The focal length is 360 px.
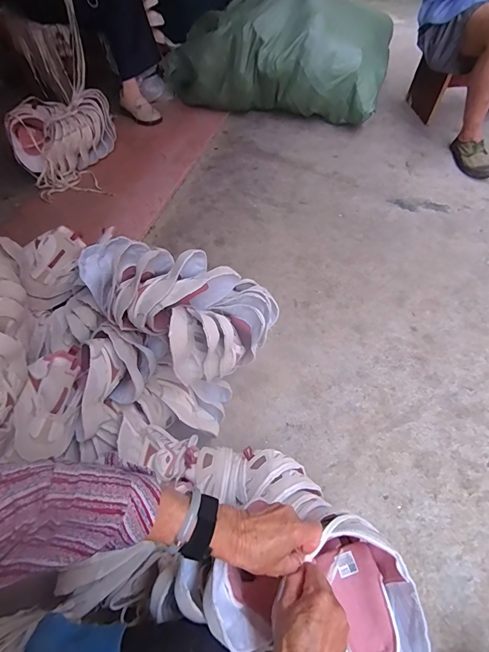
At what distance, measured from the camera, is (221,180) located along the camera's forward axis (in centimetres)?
136.3

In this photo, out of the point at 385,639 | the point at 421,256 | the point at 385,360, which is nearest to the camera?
the point at 385,639

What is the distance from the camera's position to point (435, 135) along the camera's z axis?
5.021ft

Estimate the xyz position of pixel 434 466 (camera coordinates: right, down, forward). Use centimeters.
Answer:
(42.2, 31.2, 79.9)

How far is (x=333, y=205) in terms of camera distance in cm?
128.3

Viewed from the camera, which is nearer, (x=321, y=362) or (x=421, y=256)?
(x=321, y=362)

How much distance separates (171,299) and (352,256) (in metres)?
0.70

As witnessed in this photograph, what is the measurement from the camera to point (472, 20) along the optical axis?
119.1 cm

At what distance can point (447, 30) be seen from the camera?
128.0 cm

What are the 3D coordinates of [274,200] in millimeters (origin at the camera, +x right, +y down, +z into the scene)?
(108, -457, 1288)

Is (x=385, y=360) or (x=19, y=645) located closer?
(x=19, y=645)

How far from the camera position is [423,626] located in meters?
0.42

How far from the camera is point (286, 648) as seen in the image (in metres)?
0.36

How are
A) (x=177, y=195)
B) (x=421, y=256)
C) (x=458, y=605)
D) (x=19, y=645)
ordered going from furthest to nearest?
1. (x=177, y=195)
2. (x=421, y=256)
3. (x=458, y=605)
4. (x=19, y=645)

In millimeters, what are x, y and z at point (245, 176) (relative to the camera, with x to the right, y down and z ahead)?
(3, -576, 1371)

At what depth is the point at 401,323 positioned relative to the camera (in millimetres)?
1006

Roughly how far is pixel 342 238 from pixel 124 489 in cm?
104.8

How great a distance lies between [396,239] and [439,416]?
0.60 metres

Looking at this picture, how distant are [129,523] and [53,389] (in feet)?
1.33

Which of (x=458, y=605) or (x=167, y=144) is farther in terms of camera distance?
(x=167, y=144)

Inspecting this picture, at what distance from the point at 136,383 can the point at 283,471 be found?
12.96 inches

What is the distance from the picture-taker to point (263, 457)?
0.67 meters

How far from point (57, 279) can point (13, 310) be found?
0.30 m
